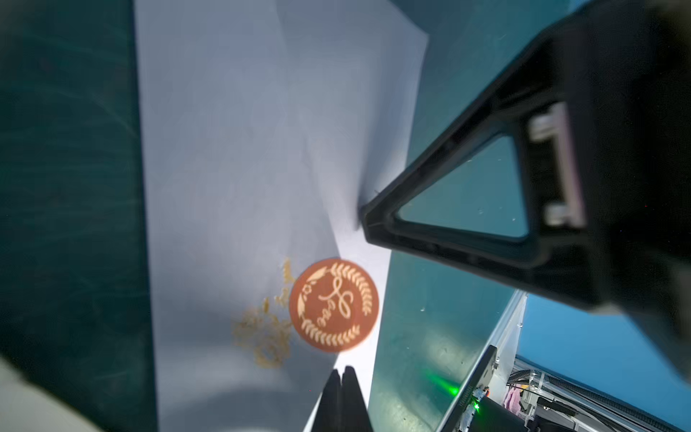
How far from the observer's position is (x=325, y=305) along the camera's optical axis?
0.110m

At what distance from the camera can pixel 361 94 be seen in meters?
0.097

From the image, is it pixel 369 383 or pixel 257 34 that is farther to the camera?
pixel 369 383

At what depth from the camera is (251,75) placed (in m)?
0.069

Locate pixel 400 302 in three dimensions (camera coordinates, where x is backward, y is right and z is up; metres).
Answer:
(-0.156, 0.038, -0.042)

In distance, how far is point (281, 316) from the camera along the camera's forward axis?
9.5 cm

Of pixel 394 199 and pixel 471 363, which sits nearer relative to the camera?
pixel 394 199

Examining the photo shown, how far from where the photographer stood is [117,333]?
2.41 inches

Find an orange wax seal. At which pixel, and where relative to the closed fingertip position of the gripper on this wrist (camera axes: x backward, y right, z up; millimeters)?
(333, 304), offset (-18, -4, 19)

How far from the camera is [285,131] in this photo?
7.9 cm

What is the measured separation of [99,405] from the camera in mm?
62

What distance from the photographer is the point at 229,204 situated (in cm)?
7.3

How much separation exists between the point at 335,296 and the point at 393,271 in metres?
0.044

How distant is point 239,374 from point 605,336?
66.5cm

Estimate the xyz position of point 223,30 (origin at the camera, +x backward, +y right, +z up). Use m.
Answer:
(-0.062, -0.030, 0.049)

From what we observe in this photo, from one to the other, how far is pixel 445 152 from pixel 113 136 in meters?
0.089

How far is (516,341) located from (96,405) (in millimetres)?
697

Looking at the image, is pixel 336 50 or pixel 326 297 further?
pixel 326 297
